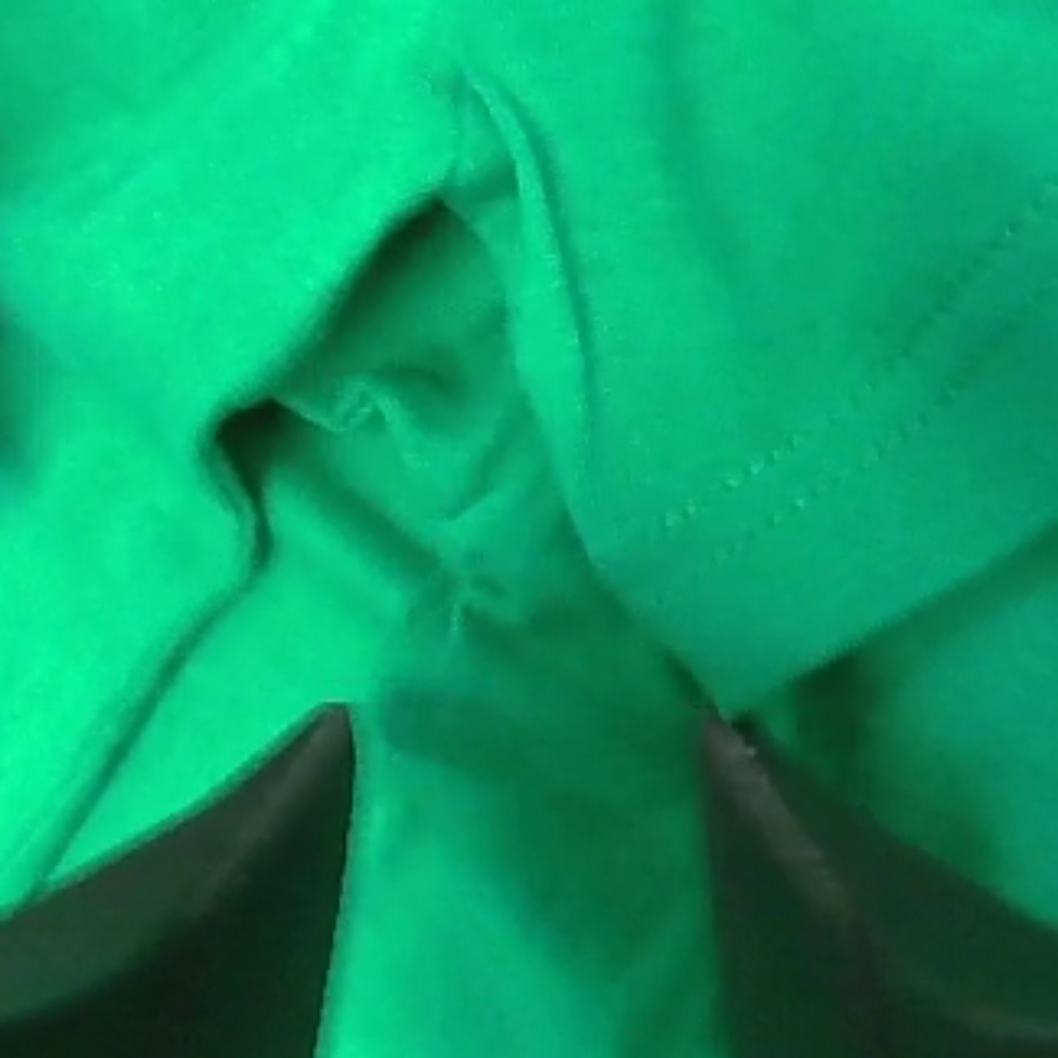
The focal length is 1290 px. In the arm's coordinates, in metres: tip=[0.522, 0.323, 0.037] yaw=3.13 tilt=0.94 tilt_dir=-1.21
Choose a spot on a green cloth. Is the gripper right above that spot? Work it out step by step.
Green cloth: pixel (915, 266)
Going straight down, the gripper lands at: (557, 722)
Gap right in the image ≈ 0.043 m
Gap up in the image ≈ 0.050 m
Image right, in the arm's axes = (cos(yaw), sin(yaw)) = (cos(3.13), sin(3.13)) = (-1.000, 0.012)
Image up, in the arm's axes = (-sin(yaw), cos(yaw)) = (-0.012, -1.000)
Move = gap right × image right + gap up × image up = 0.043 × (-1.000, 0.012) + 0.050 × (-0.012, -1.000) = (-0.044, -0.049) m
Goal = tip + move = (0.522, 0.323) + (-0.044, -0.049) = (0.478, 0.274) m
Distance to move = √((-0.044)² + (-0.049)²) = 0.066 m
Lined up (within 0.02 m)? 0.066 ≥ 0.02, so no
